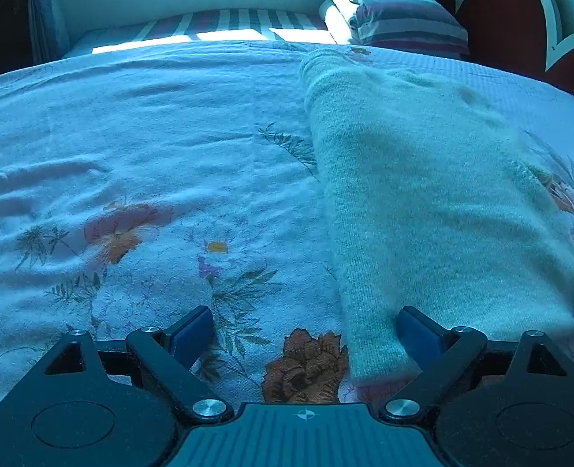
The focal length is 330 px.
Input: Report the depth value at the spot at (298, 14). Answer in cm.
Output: 152.2 cm
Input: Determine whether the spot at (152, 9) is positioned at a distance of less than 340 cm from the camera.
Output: yes
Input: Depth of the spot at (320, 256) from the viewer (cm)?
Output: 18.2 cm
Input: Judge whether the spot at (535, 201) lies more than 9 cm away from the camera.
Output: yes
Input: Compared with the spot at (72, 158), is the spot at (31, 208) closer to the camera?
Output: yes
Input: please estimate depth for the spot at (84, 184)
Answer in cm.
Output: 20.7 cm
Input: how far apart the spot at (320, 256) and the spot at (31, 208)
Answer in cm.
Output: 20.9 cm
